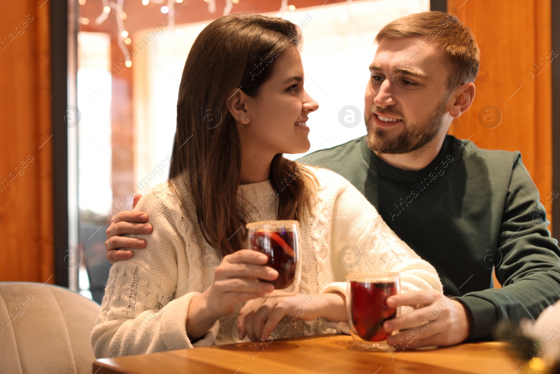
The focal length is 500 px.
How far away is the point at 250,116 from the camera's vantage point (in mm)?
1619

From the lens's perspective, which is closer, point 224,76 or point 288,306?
point 288,306

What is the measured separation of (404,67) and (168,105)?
5.80ft

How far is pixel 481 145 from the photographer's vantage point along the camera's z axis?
8.13 ft

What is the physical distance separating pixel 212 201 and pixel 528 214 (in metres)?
1.18

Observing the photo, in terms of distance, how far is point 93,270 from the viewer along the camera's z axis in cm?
340

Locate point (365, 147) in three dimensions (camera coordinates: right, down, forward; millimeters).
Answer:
(368, -172, 2164)

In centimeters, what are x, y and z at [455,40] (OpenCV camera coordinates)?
(73, -61, 209)

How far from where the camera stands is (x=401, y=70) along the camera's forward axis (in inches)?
79.1

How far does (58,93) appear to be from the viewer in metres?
3.34

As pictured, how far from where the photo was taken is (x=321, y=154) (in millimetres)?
2250

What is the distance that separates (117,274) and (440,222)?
120cm

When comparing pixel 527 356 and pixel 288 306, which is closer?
pixel 527 356

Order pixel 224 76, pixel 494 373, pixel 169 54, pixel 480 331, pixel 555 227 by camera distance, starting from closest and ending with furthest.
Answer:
pixel 494 373, pixel 480 331, pixel 224 76, pixel 555 227, pixel 169 54

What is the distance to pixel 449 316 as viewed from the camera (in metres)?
1.11

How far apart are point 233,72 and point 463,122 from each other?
4.69 feet

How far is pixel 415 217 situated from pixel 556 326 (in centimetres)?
132

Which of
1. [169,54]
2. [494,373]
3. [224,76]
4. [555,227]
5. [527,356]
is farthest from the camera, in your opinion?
[169,54]

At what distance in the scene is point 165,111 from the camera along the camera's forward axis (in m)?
3.29

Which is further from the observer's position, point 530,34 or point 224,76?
point 530,34

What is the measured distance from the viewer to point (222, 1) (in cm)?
316

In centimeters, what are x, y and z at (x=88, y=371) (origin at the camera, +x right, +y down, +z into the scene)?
(-69, 66, 180)

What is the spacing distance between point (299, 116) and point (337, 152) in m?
0.68
